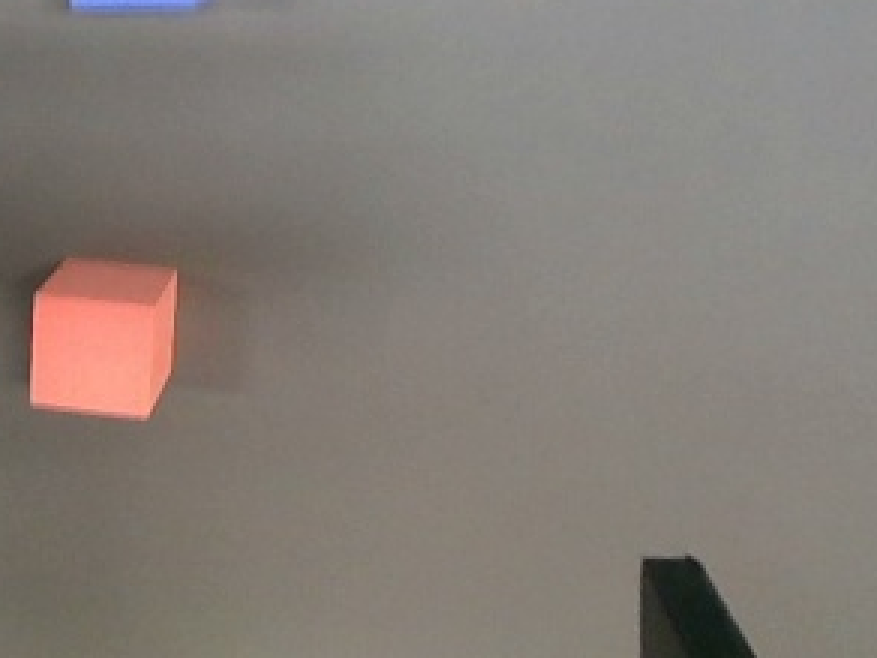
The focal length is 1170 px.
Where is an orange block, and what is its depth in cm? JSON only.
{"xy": [106, 316], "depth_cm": 58.2}
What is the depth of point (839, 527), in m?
0.659
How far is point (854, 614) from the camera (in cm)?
67.3
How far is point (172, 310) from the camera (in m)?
0.629
